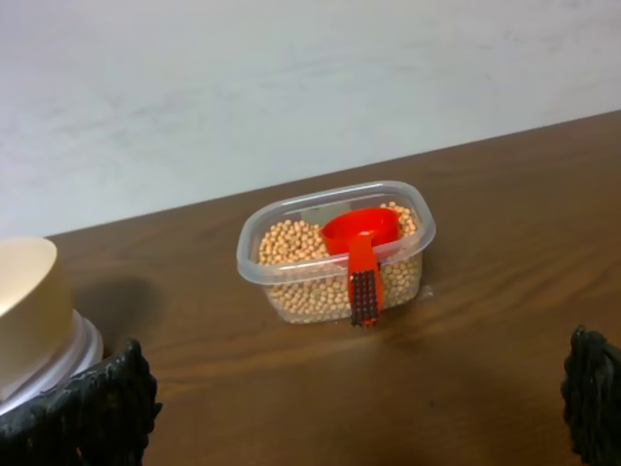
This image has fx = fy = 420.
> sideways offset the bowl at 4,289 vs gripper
Taken left-right from the claw, the bowl at 4,289 is located 0.303 metres left.
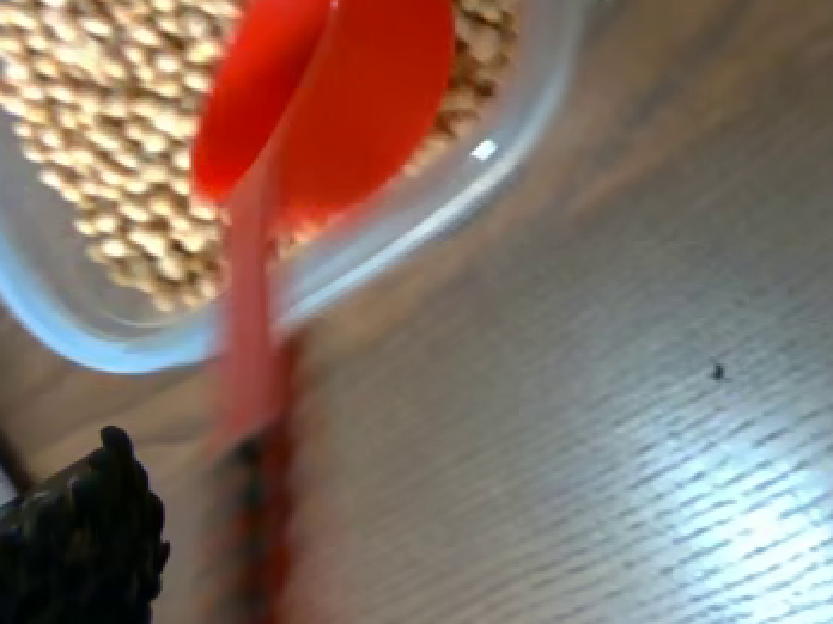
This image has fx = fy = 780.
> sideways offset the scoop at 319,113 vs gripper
Taken left-right from the claw, the scoop at 319,113 is located 0.036 metres left.
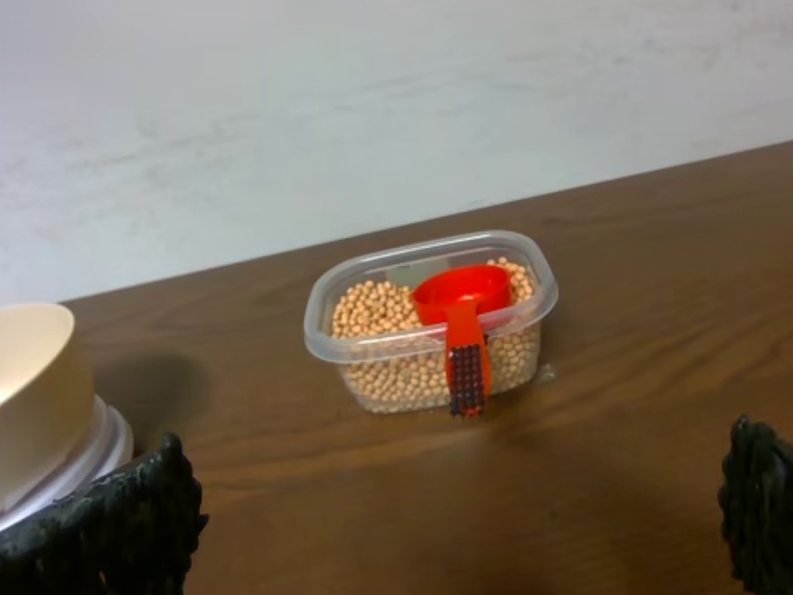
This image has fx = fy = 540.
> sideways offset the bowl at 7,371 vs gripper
Taken left-right from the claw, the bowl at 7,371 is located 0.303 metres left.
